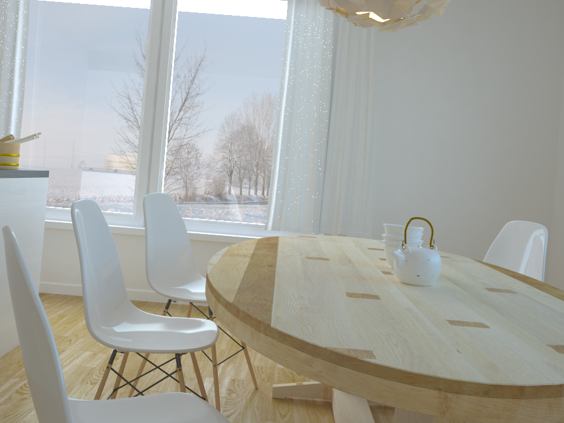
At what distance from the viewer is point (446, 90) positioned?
14.1 ft

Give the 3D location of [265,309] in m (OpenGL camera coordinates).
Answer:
(-0.04, -0.22, -1.34)

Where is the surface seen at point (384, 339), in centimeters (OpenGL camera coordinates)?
(21, -25, -118)

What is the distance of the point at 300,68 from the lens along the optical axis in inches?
165

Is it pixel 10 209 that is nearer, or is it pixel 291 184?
pixel 10 209

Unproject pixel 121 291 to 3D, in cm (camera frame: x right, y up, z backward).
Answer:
(-59, -29, -217)

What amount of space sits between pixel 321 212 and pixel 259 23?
153 cm

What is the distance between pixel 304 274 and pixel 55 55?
11.2 feet

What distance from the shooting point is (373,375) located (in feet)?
3.38

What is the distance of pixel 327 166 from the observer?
425cm

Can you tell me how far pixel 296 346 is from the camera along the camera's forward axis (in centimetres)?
115

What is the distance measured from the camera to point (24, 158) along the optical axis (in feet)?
14.6

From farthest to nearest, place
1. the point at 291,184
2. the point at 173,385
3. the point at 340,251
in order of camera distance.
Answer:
the point at 291,184 → the point at 173,385 → the point at 340,251

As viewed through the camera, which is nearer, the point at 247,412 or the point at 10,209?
the point at 247,412

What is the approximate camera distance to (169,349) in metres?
1.82

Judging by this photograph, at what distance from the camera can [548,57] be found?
4.28m

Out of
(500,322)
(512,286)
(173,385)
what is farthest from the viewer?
(173,385)

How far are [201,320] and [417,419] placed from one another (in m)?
0.96

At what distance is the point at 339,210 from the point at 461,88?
1.31 meters

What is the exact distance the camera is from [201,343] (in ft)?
6.30

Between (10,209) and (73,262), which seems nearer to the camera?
(10,209)

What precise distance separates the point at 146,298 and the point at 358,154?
1921mm

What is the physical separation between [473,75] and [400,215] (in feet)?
3.91
